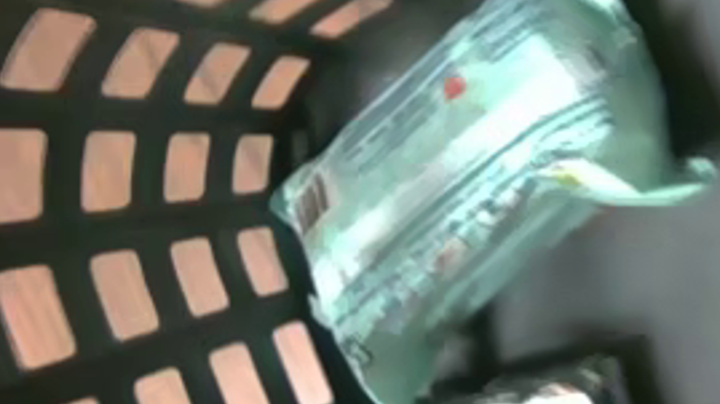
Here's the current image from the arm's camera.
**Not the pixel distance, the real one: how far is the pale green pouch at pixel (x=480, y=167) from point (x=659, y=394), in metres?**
approximately 0.084 meters

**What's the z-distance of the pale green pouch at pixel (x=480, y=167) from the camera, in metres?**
approximately 0.199 meters

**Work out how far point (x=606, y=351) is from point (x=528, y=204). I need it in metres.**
approximately 0.060 meters

